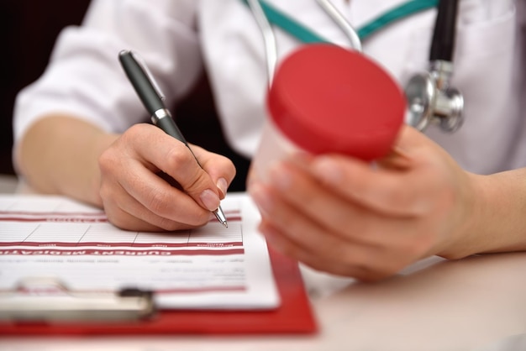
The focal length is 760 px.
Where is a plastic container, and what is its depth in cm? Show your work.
Position in the image: (329, 107)
Edges: (265, 121), (402, 91)
Size in pixels = √((402 − 265)² + (121 − 91)²) = 140 px
True size ≈ 6.3 cm
Distance from the camera = focal length × true size / size in pixels = 760 × 6.3 / 140 = 34.2 cm
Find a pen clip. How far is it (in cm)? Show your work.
Position in the image: (148, 74)
Edges: (133, 50), (164, 100)
Size in pixels = √((164 − 133)² + (100 − 50)²) = 59 px
True size ≈ 3.8 cm
Distance from the camera = focal length × true size / size in pixels = 760 × 3.8 / 59 = 48.9 cm
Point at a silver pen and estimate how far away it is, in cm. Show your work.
Position in the image: (155, 104)
Edges: (123, 50), (228, 225)
Size in pixels = √((228 − 123)² + (225 − 50)²) = 204 px
True size ≈ 12.8 cm
Distance from the camera = focal length × true size / size in pixels = 760 × 12.8 / 204 = 47.7 cm
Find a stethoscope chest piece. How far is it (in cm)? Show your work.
Position in the image: (433, 100)
Edges: (425, 73), (444, 130)
Size in pixels = √((444 − 425)² + (130 − 73)²) = 60 px
True size ≈ 4.0 cm
Distance from the camera = focal length × true size / size in pixels = 760 × 4.0 / 60 = 50.7 cm
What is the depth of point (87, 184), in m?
0.523
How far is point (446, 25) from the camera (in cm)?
53.5
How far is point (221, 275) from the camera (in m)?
0.383
